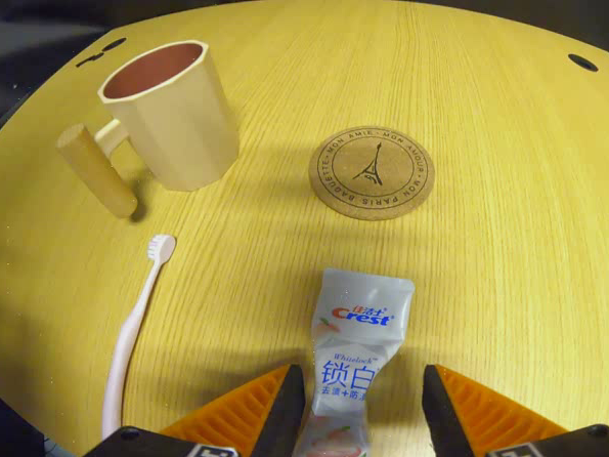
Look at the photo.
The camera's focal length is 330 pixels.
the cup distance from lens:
0.152 m
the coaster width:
0.094 m
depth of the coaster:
0.245 m
